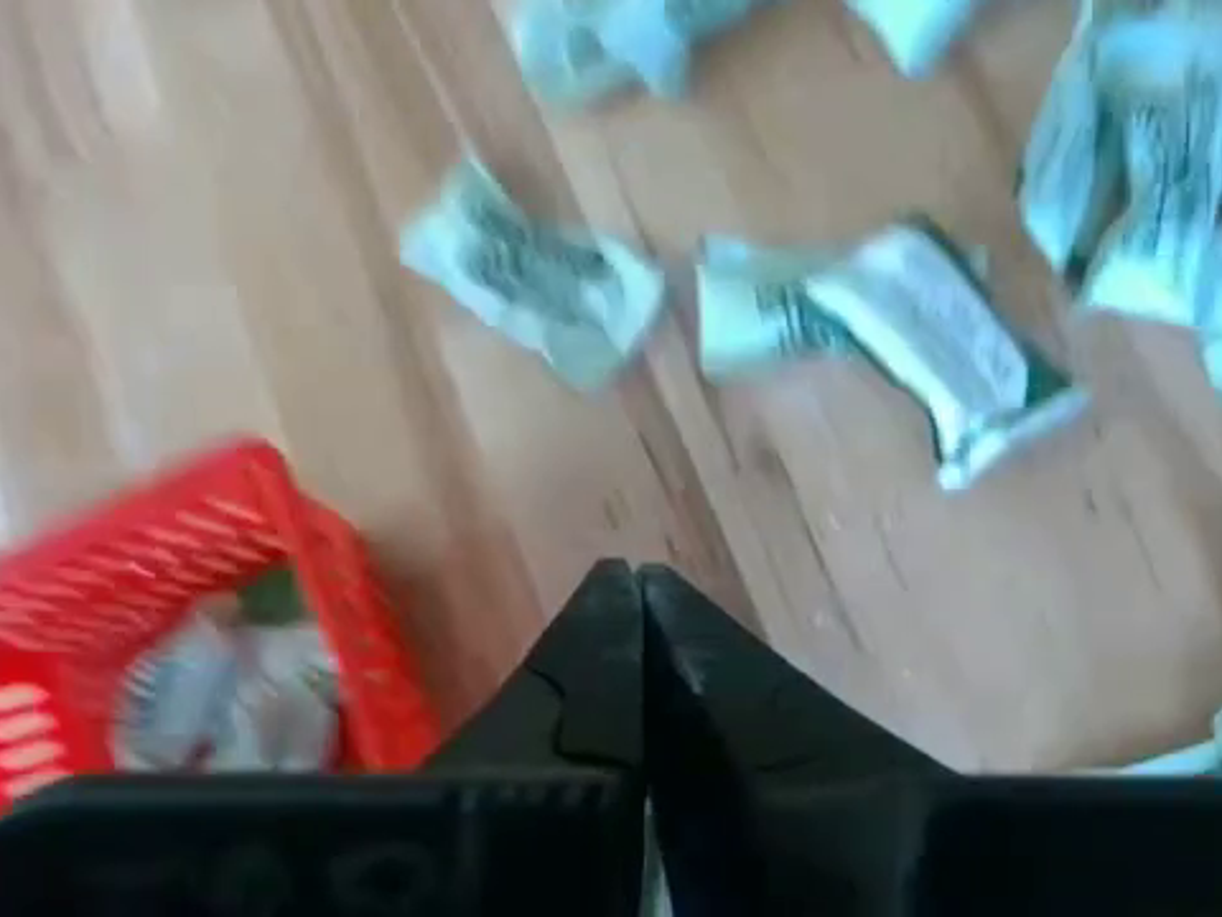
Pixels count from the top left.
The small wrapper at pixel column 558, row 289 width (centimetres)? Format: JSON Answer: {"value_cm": 2.8}
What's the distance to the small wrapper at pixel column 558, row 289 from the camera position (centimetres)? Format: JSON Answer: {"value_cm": 19.0}
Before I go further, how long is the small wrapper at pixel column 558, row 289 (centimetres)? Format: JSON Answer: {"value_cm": 5.9}
